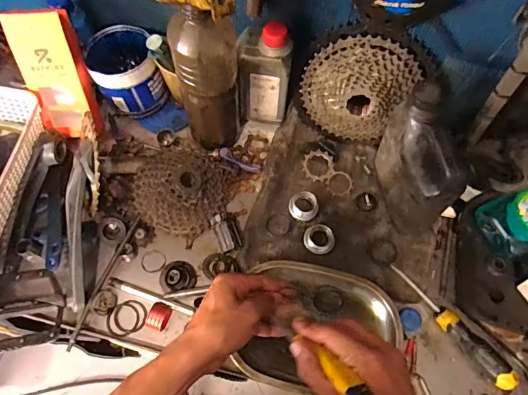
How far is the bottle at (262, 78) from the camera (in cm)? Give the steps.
Edge pixels: (269, 21), (269, 123)
Real size ≈ 14.6 cm
Apparent size = 123 - 21 = 102 px
Focal length ≈ 410 px
Distance = focal length × real size / apparent size = 410 × 14.6 / 102 = 58.7 cm
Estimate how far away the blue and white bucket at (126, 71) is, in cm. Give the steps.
Edge pixels: (109, 26), (140, 117)
Real size ≈ 14.7 cm
Apparent size = √((140 - 109)² + (117 - 26)²) = 96 px
Distance = focal length × real size / apparent size = 410 × 14.7 / 96 = 62.8 cm
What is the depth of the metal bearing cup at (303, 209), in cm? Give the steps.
Edge pixels: (288, 207), (319, 207)
Real size ≈ 4.5 cm
Apparent size = 319 - 288 = 31 px
Distance = focal length × real size / apparent size = 410 × 4.5 / 31 = 59.5 cm
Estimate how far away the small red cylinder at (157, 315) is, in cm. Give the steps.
Edge pixels: (164, 303), (152, 328)
Real size ≈ 3.6 cm
Apparent size = √((164 - 152)² + (328 - 303)²) = 28 px
Distance = focal length × real size / apparent size = 410 × 3.6 / 28 = 52.7 cm
